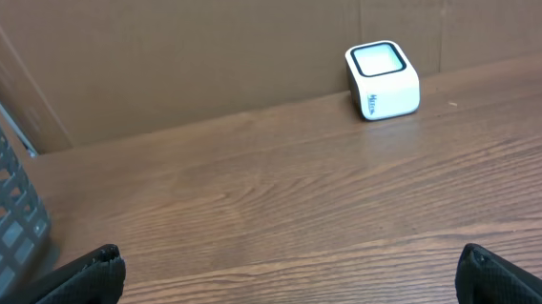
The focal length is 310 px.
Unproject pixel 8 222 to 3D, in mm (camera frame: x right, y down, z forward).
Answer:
(-249, 67, 294)

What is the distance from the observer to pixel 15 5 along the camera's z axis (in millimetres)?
559

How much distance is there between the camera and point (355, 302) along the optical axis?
0.807 ft

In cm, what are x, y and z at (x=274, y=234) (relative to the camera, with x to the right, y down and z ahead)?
(0.4, 8.8, 32.7)

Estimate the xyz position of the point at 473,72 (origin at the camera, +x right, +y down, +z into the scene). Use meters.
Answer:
(0.371, -0.145, 0.557)

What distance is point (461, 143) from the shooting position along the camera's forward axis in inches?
15.37

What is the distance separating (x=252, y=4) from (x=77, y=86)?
1.295ft

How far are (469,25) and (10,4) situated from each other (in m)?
0.83

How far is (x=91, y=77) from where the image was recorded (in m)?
0.62

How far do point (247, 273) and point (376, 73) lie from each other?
1.144 ft

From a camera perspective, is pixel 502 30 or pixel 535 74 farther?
pixel 502 30

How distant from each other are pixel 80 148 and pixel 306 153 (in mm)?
492

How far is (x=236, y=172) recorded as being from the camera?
447 mm

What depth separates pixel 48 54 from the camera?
1.981 ft

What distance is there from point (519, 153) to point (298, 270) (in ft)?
0.95

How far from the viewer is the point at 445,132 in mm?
417

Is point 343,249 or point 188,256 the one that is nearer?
point 343,249

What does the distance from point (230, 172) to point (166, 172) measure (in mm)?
114

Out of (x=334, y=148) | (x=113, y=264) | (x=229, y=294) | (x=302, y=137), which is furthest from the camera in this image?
(x=302, y=137)

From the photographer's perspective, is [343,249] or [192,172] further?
[192,172]

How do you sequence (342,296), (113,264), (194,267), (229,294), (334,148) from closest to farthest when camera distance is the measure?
(113,264)
(342,296)
(229,294)
(194,267)
(334,148)

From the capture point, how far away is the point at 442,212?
0.30 meters

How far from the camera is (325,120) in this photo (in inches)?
20.50
